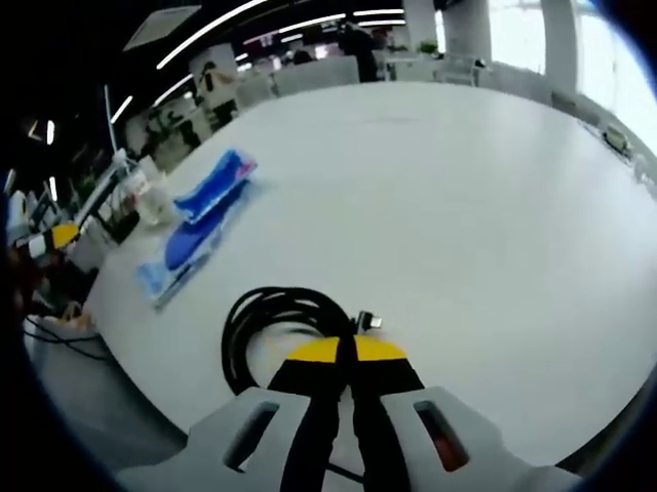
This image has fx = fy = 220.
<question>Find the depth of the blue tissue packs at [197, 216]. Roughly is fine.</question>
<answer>It's 25 centimeters away.</answer>
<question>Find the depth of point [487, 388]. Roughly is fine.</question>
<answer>It's 10 centimeters away.</answer>
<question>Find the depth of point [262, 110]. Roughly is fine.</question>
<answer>It's 78 centimeters away.</answer>
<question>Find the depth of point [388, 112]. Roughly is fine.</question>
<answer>It's 45 centimeters away.</answer>
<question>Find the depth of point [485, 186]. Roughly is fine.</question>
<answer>It's 23 centimeters away.</answer>
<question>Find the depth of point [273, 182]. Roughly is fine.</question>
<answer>It's 31 centimeters away.</answer>
